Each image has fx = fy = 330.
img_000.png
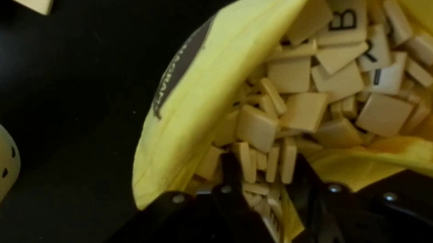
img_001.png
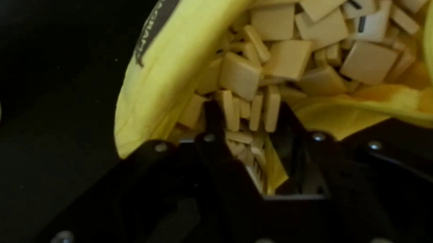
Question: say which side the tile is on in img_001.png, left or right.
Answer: Right.

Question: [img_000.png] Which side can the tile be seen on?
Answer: Right.

